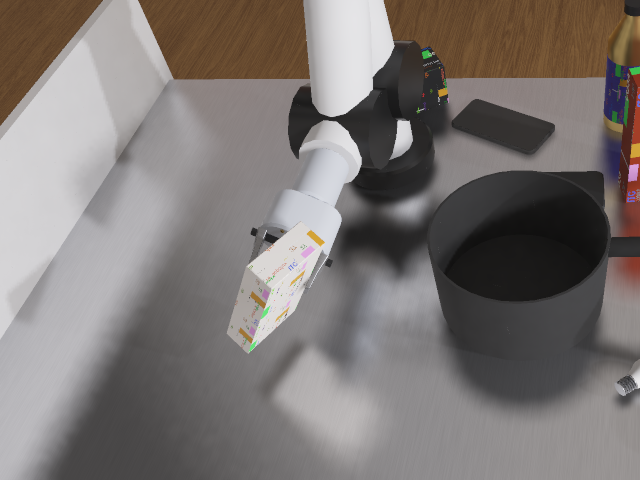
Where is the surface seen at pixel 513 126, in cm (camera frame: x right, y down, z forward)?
(28.8, -16.9, 111.1)

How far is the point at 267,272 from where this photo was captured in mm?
761

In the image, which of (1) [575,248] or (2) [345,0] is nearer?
(2) [345,0]

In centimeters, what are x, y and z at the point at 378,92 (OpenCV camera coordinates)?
(7.4, -18.8, 94.9)

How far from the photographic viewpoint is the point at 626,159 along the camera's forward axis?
0.939 m

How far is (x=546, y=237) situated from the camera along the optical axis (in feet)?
3.163

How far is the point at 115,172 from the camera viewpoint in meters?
1.272

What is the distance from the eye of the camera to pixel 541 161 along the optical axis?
1.062 meters

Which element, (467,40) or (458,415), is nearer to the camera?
(458,415)

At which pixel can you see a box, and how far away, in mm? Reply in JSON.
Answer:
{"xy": [273, 286], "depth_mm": 754}

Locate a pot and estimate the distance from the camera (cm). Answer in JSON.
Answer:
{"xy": [522, 260], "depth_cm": 94.9}

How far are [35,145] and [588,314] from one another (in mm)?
806

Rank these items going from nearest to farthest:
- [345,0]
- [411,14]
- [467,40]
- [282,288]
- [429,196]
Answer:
[282,288]
[345,0]
[429,196]
[467,40]
[411,14]

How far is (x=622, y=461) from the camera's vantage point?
0.758 m

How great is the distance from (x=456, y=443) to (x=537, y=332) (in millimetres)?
150

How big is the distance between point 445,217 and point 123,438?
47.8 cm

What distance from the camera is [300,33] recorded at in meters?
3.181

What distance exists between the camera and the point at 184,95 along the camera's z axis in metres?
1.380

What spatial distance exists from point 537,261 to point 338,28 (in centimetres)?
38.1
